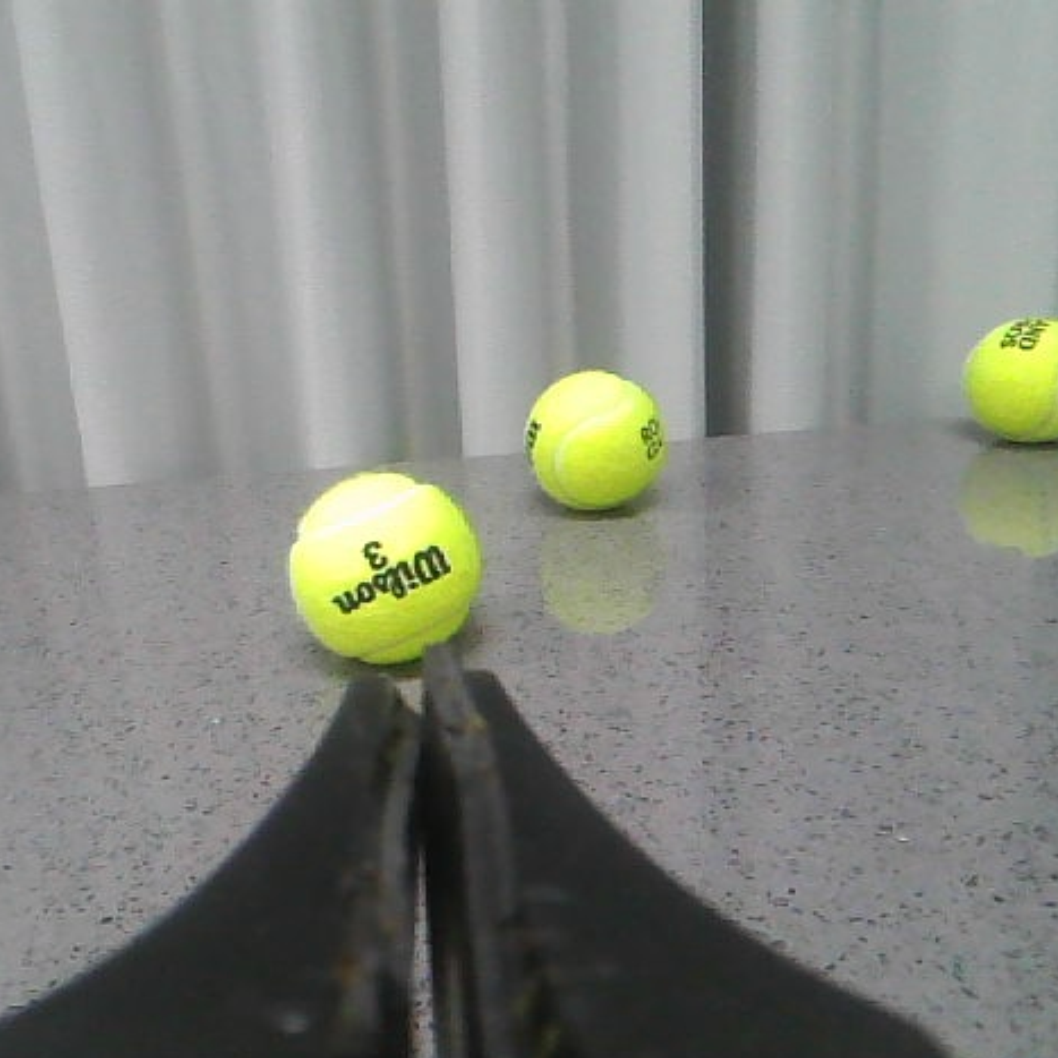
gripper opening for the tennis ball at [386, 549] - 0.065 m
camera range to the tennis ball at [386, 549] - 0.372 m
